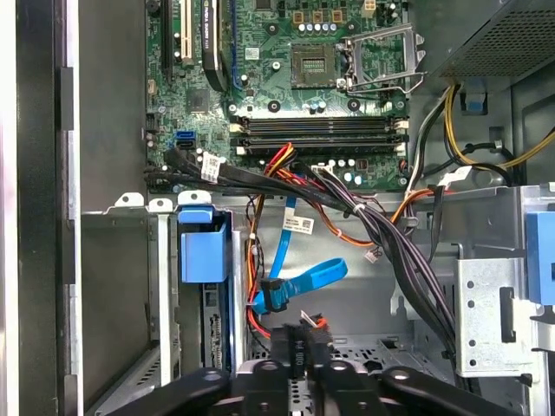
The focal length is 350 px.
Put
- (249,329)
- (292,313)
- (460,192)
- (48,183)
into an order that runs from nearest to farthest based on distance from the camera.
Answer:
(48,183)
(460,192)
(249,329)
(292,313)

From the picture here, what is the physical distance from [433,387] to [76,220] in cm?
16.9

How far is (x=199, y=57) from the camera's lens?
328 millimetres

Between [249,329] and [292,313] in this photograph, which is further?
[292,313]

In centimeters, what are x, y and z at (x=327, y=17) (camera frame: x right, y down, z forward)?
(5.0, -18.6, 32.7)

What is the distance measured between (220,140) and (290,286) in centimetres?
16.2

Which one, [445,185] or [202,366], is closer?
[202,366]

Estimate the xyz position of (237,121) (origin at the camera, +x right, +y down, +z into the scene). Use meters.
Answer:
(-0.034, -0.080, 0.307)

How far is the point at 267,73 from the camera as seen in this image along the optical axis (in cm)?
32.7

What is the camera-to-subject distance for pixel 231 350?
0.19 m

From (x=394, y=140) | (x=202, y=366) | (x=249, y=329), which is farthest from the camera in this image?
(x=394, y=140)

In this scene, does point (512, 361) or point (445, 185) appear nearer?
point (512, 361)

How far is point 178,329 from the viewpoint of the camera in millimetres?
186

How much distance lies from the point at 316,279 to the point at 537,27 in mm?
219

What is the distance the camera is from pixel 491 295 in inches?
6.96

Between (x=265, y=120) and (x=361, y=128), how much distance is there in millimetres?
88

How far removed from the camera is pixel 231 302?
0.19 meters

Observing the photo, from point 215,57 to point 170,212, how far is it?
139 millimetres

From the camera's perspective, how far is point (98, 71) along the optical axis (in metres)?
0.23

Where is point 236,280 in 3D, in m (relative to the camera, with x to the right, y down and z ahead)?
(-0.022, 0.038, 0.191)

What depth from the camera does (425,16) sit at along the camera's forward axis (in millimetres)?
297

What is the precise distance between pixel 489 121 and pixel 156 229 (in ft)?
1.13

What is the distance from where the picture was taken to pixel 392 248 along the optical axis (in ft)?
0.80
